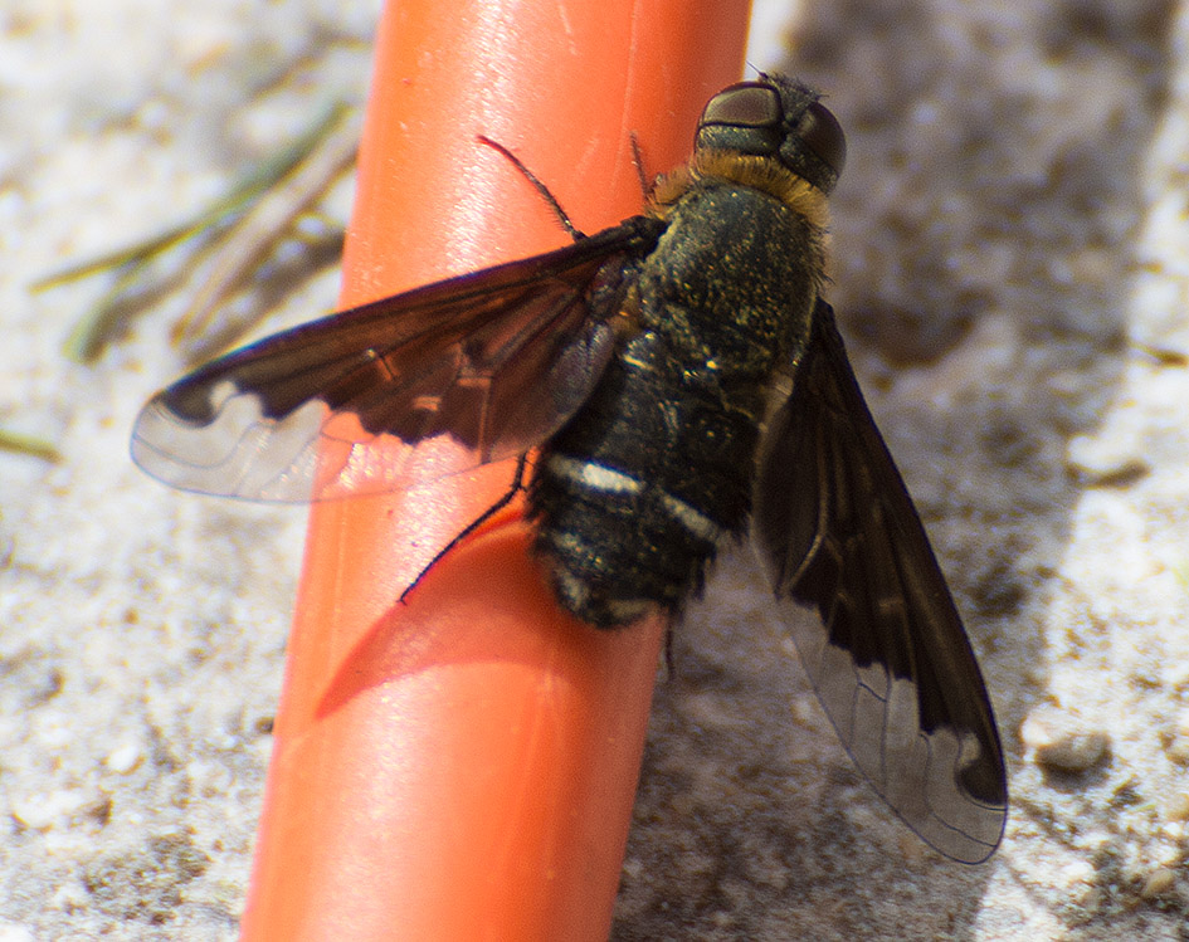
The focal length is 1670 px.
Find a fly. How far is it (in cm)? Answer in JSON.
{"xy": [648, 440], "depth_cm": 3.8}
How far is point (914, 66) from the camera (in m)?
0.054
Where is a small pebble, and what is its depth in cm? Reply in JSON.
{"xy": [1063, 741], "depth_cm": 4.2}
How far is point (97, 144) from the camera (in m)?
0.052
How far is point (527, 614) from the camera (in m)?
0.036
